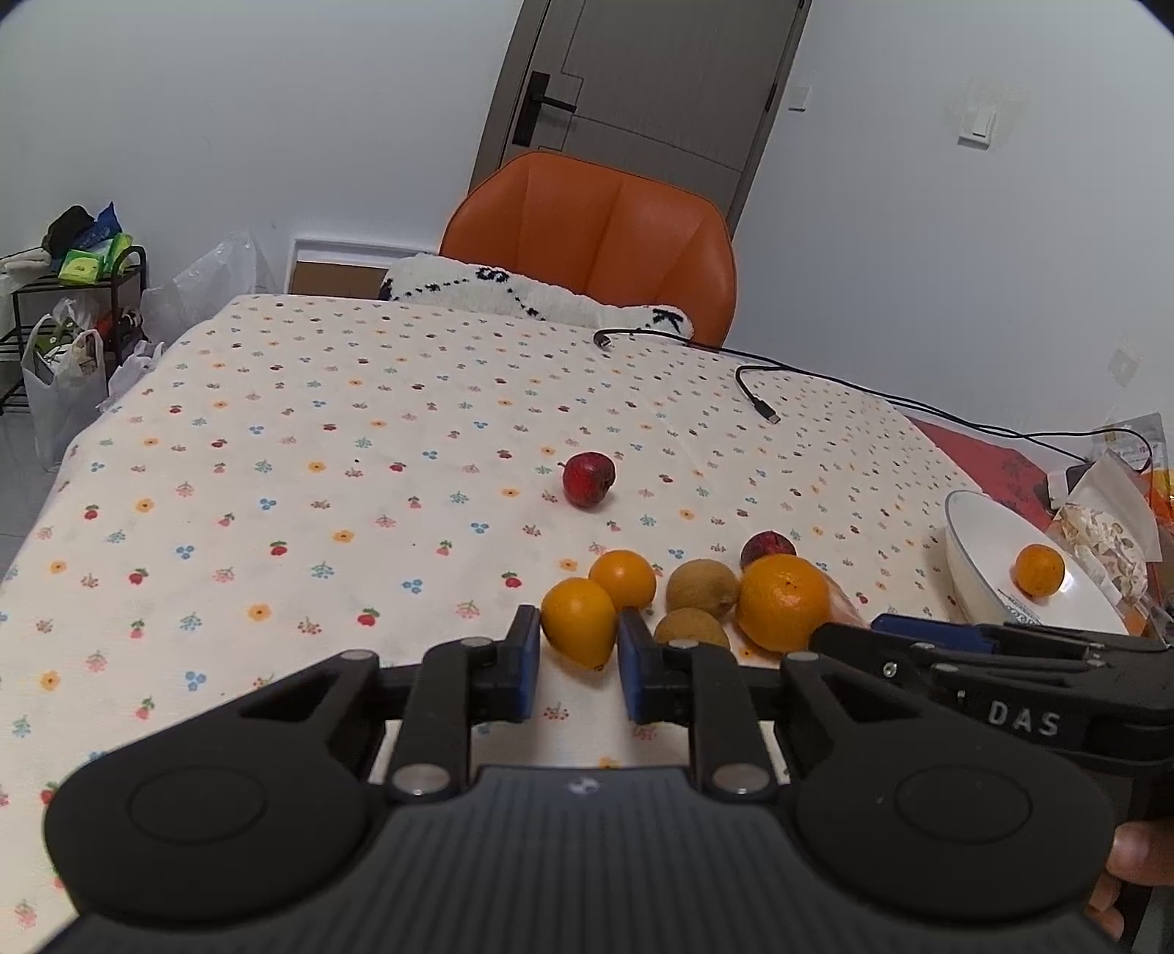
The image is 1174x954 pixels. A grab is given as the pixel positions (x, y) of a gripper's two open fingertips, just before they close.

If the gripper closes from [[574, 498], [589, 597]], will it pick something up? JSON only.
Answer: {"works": false, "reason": "finger_hits_object"}

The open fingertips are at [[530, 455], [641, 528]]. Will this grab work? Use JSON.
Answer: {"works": true}

